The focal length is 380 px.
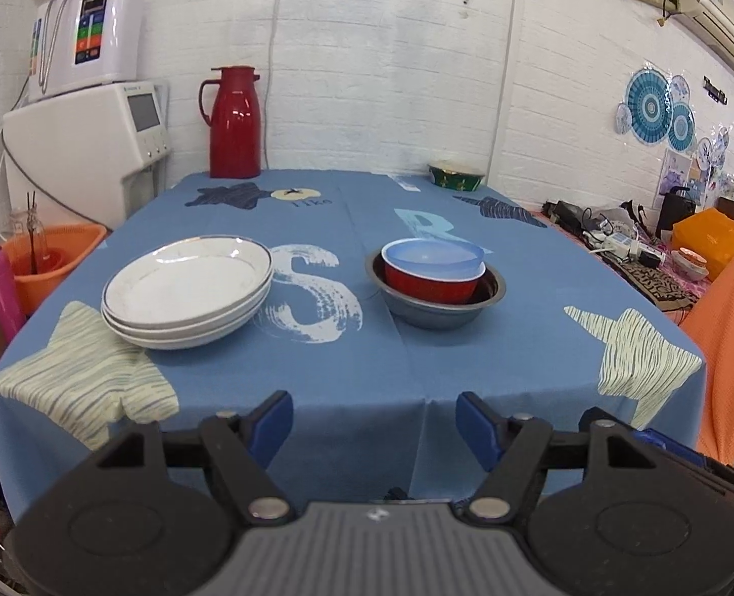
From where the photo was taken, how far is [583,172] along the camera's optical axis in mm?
1124

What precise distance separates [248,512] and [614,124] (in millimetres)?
1495

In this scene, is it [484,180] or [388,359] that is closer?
[388,359]

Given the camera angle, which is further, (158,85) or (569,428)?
(158,85)

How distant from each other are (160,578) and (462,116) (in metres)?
1.157

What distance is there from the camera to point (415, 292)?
35.6cm

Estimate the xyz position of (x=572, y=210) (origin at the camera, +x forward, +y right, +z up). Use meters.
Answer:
(1.054, 0.654, 0.284)

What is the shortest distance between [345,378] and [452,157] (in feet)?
3.076

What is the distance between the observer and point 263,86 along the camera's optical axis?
87.5cm

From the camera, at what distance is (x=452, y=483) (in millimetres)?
326

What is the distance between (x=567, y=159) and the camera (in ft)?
3.592

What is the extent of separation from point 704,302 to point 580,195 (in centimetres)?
64.1

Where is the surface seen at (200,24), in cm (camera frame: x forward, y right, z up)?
(74.3, -45.7, 73.7)

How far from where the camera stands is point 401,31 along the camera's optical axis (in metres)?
0.844

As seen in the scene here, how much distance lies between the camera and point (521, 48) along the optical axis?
89.2 centimetres

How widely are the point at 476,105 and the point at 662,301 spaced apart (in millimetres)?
747

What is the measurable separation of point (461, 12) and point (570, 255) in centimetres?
77.8

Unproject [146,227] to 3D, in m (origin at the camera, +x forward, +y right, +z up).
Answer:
(0.548, -0.371, 0.119)

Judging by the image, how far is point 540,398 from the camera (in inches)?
11.84

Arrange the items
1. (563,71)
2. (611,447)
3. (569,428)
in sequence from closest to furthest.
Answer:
(611,447), (569,428), (563,71)

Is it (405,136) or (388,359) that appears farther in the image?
(405,136)

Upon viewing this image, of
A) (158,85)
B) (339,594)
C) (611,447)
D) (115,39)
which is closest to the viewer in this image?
(339,594)

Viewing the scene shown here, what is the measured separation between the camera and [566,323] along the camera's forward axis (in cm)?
40.3
